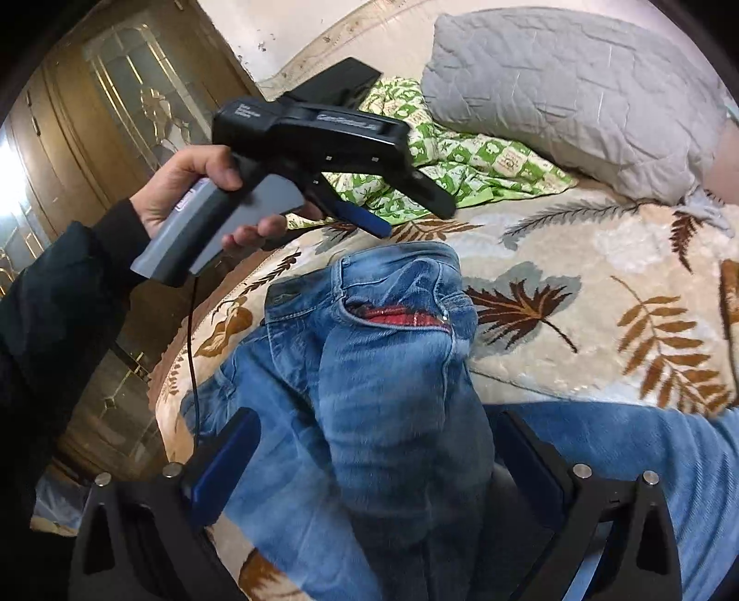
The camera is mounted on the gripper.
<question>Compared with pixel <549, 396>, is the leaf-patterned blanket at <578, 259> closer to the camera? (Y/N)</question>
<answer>N.</answer>
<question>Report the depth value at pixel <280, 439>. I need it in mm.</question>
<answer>200 mm.</answer>
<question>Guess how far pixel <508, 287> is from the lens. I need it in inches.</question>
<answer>10.0 in.</answer>
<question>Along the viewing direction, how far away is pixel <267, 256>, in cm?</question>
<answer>61.4 cm.</answer>
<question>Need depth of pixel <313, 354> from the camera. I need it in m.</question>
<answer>0.228 m.</answer>
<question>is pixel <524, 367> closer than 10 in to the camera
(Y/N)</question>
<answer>Y.</answer>
